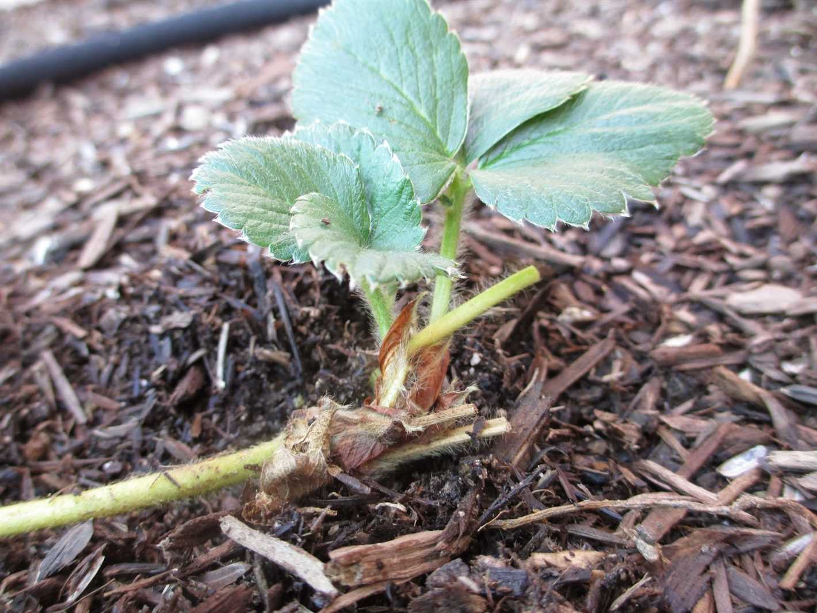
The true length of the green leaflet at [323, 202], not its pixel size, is 2.9 centimetres.
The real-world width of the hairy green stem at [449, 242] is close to 0.2 centimetres.
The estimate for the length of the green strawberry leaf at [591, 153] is 2.9 centimetres.
